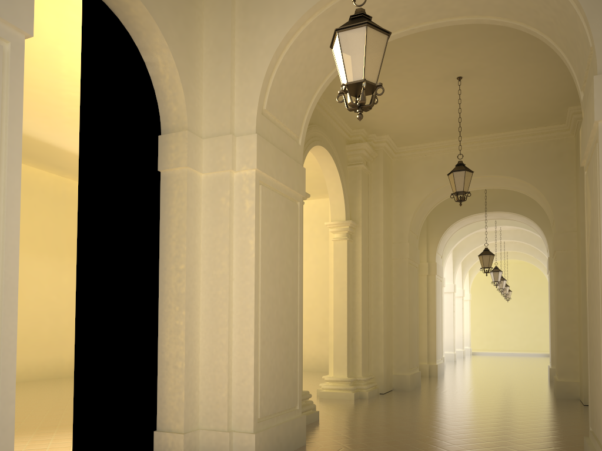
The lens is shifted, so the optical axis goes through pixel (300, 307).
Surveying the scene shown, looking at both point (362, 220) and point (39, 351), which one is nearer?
point (362, 220)

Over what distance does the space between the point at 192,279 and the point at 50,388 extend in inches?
391

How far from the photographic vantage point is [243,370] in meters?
6.16

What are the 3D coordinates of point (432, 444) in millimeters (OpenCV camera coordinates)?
(1888, 1966, 7364)

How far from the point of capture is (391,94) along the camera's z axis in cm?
1083

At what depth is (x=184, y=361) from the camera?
6030 mm

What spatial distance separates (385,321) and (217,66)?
8426 millimetres

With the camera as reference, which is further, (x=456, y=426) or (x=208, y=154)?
(x=456, y=426)

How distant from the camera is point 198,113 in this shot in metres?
6.35

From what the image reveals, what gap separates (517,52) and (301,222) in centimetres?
538

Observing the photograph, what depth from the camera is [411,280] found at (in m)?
14.3

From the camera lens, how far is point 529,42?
349 inches

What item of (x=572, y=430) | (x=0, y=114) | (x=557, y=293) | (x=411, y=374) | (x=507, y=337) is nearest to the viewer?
(x=0, y=114)

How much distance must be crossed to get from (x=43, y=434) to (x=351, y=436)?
476 cm

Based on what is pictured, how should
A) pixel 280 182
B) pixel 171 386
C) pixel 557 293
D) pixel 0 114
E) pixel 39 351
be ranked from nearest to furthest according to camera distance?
pixel 0 114
pixel 171 386
pixel 280 182
pixel 557 293
pixel 39 351

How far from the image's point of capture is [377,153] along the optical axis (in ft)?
43.9

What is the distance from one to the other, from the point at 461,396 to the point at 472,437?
493 cm

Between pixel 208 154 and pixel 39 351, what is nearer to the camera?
pixel 208 154

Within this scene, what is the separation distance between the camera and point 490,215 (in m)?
18.0

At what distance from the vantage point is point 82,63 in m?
5.30

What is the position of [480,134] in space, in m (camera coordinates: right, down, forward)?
(4.53, -4.39, 13.02)

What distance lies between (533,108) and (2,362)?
11.9m

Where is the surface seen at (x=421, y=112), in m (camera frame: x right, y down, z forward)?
(2.75, -4.45, 11.73)
